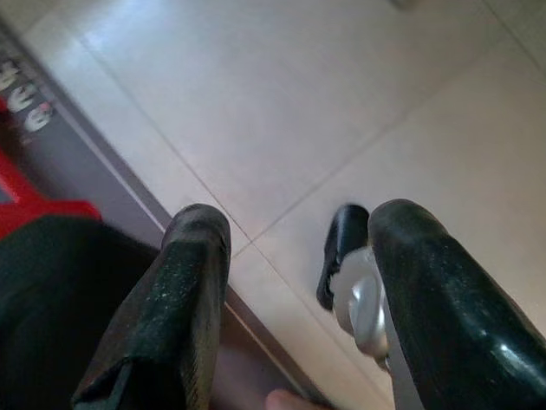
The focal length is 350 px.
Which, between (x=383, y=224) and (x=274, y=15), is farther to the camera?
(x=274, y=15)

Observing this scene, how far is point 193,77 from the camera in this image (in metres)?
0.649

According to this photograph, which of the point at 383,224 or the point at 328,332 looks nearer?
the point at 383,224

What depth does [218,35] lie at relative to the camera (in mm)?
639

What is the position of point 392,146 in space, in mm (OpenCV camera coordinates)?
(218, -105, 632)

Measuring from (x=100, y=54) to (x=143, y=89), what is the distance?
10.8 cm

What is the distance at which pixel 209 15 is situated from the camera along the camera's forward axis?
2.093ft

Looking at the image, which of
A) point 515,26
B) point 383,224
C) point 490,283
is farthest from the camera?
point 515,26

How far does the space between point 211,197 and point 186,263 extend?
602mm

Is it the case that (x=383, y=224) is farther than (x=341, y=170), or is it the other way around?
(x=341, y=170)

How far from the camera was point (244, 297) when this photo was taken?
2.205 ft

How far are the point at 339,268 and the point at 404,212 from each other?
1.690 feet

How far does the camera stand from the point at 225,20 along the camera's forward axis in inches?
25.03

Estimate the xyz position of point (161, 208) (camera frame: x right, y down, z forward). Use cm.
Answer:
(-21.1, 0.7, 66.8)

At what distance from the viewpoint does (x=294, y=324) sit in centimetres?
66.6

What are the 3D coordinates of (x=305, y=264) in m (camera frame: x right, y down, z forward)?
(0.062, 0.113, 0.658)

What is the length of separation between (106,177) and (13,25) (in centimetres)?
33.8

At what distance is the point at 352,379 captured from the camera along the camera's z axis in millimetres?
665

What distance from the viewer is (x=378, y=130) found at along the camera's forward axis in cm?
63.1

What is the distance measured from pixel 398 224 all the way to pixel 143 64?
2.246ft

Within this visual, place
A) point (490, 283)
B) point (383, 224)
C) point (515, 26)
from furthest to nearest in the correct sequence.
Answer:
point (515, 26) > point (383, 224) > point (490, 283)

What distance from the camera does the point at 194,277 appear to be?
0.065 metres

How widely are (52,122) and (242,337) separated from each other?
55.6cm
